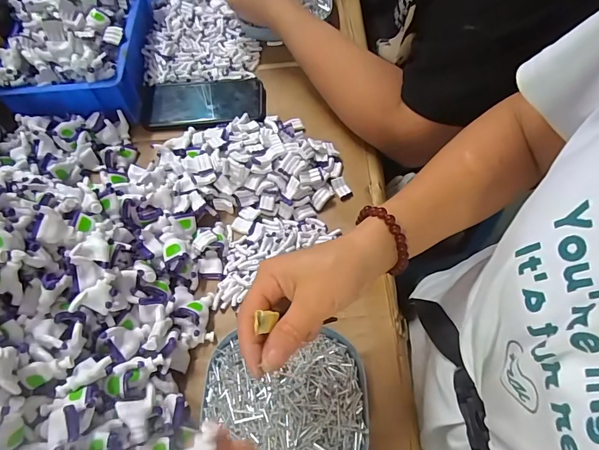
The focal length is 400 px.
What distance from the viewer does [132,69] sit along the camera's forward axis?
0.604 m

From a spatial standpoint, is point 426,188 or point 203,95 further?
point 203,95

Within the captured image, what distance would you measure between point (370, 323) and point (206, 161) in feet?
0.839

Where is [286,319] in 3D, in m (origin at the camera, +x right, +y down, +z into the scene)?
(-0.009, 0.063, 0.264)

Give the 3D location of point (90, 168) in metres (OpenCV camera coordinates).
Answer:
(-0.276, -0.074, 0.519)

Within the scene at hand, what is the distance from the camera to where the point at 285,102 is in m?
0.559

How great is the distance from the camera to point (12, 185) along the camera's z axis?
0.425 metres

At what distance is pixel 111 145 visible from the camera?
1.736ft

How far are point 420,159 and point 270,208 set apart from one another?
0.192 m

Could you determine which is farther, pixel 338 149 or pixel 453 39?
pixel 338 149

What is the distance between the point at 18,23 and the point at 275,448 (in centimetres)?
65.0

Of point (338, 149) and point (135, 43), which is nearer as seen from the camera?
point (338, 149)

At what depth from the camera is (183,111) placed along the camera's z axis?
1.802 feet

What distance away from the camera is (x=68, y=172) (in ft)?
1.636

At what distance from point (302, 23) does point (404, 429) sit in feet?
1.553

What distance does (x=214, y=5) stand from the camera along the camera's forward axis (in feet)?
2.161

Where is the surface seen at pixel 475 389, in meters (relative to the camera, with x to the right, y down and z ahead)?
(0.132, 0.124, 0.306)

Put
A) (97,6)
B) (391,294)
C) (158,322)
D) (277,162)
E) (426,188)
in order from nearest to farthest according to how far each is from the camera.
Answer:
1. (426,188)
2. (158,322)
3. (391,294)
4. (277,162)
5. (97,6)

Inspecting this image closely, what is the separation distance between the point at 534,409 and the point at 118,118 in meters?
0.546

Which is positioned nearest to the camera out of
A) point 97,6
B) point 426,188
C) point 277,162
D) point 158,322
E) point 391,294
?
point 426,188

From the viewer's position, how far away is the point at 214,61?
0.597m

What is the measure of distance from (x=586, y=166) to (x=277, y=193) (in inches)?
12.15

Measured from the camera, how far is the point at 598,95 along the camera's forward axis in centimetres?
26.0
